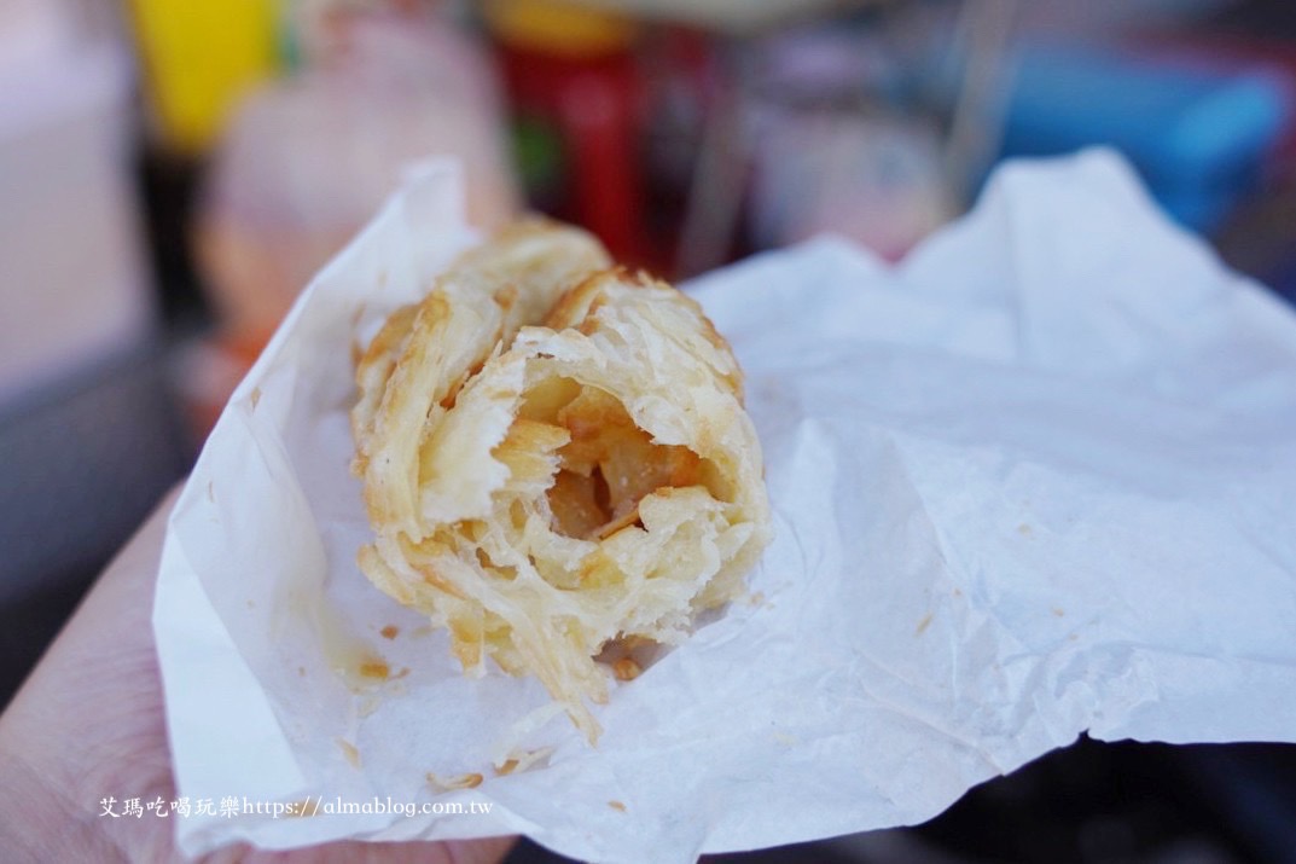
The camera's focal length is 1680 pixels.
The physical width of the flaky pastry roll seen at [557, 459] comes out to 57 mm.
The photo places the flaky pastry roll seen at [557, 459] at a depth of 249 mm.
